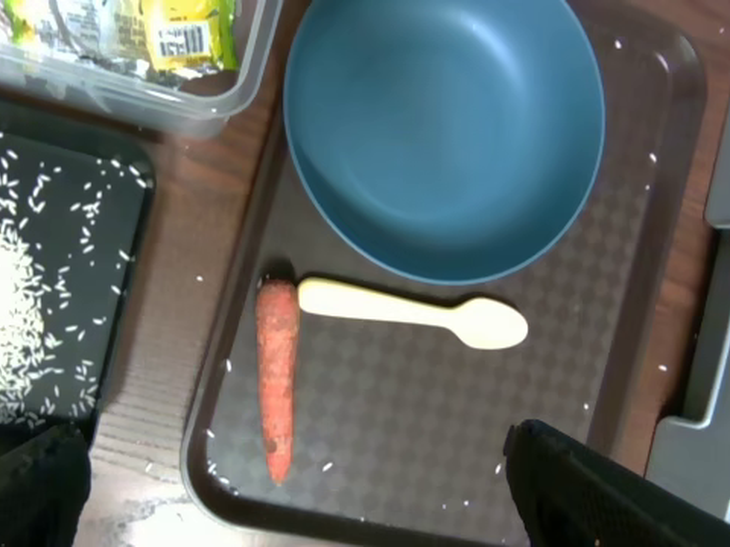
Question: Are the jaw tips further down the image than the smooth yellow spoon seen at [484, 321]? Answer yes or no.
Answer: Yes.

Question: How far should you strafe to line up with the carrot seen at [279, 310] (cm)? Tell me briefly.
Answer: Around 0.8 centimetres to the left.

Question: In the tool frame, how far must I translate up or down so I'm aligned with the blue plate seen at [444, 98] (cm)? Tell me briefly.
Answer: It's 3.3 centimetres up.

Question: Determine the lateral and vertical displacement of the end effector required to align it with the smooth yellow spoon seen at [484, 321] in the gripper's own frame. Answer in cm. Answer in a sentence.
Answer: Move the gripper 12.8 centimetres to the right and 10.2 centimetres down.

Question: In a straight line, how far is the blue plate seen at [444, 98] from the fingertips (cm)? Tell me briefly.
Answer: Something like 30.1 centimetres.

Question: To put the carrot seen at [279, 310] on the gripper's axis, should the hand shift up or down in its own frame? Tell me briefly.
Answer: Go down.

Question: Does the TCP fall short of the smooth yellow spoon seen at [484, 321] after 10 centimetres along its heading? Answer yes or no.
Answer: Yes.

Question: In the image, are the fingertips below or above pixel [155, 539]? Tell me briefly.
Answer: The fingertips appear above pixel [155, 539] in the image.

